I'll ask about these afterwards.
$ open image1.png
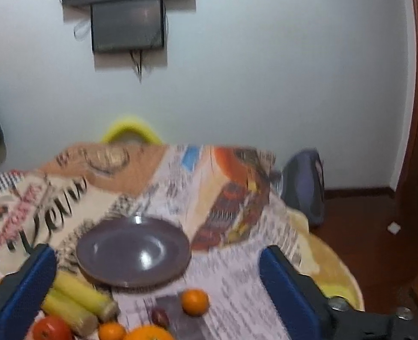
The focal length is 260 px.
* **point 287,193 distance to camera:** 1524 mm
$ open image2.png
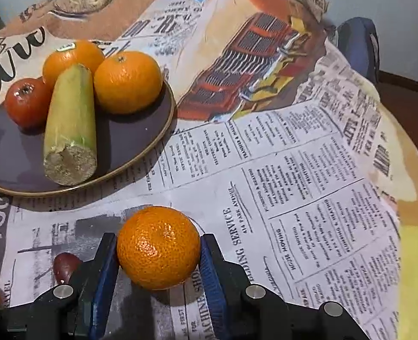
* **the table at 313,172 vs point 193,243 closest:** point 193,243
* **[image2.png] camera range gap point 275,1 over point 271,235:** 217 mm
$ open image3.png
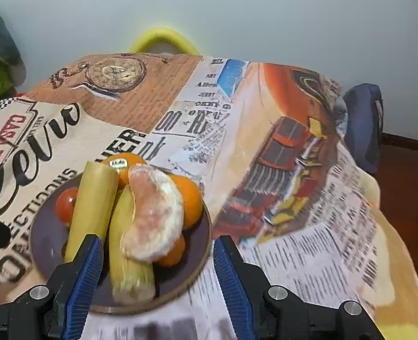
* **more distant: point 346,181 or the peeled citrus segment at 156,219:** point 346,181
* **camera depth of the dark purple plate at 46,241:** 233 mm
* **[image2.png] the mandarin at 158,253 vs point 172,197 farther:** point 172,197
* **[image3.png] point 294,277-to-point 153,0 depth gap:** 825 mm
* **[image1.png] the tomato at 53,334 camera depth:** 213 mm
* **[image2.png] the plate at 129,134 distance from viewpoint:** 210 mm
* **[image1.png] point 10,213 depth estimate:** 444 mm
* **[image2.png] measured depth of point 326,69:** 291 mm
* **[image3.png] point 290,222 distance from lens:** 293 mm
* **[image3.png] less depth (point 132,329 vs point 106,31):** point 132,329
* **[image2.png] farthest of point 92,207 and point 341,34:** point 341,34
